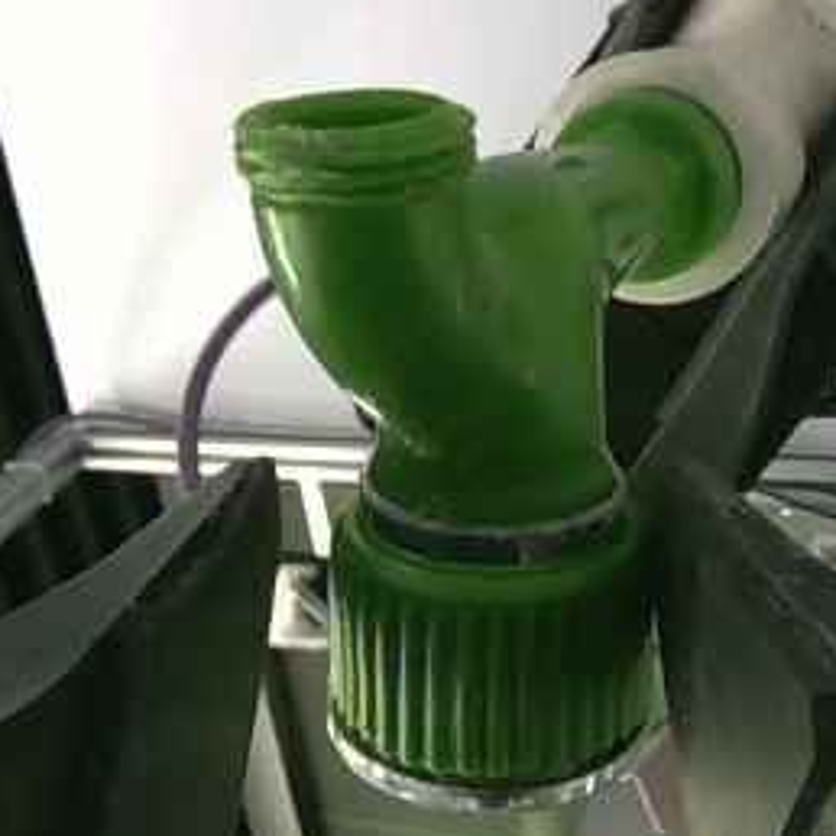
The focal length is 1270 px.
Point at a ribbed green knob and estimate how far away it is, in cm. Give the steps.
Position in the image: (481, 682)
Endpoints: (486, 805), (494, 565)
Apparent size = √((494 - 486)² + (805 - 565)²) = 240 px
Actual size ≈ 2.6 cm
Distance = focal length × actual size / apparent size = 1270 × 2.6 / 240 = 13.8 cm
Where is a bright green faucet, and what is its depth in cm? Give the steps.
Position in the image: (445, 280)
Endpoints: (489, 161), (496, 806)
Apparent size = √((496 - 489)² + (806 - 161)²) = 645 px
Actual size ≈ 6.9 cm
Distance = focal length × actual size / apparent size = 1270 × 6.9 / 645 = 13.6 cm
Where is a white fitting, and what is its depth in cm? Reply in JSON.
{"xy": [769, 53], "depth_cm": 20.6}
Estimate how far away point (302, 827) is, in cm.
349.8
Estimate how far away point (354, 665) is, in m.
0.141
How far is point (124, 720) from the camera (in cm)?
8.4
